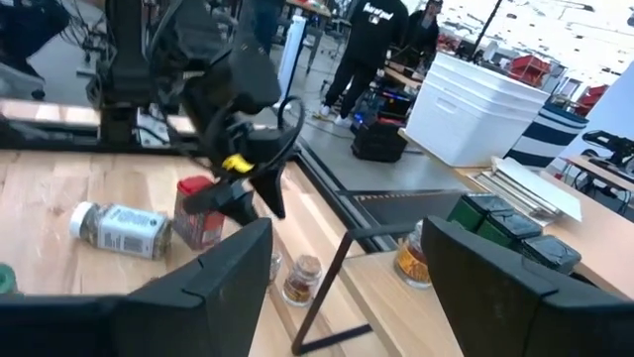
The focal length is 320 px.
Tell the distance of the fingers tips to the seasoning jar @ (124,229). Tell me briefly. The seasoning jar @ (124,229) is 36.8 cm away.
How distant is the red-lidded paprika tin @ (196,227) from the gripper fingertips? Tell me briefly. Looks like 36.2 cm.
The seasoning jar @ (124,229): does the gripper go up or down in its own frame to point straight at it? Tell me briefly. Move the gripper down.
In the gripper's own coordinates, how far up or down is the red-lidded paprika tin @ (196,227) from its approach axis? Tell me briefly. It's 15.8 cm down in the gripper's frame.
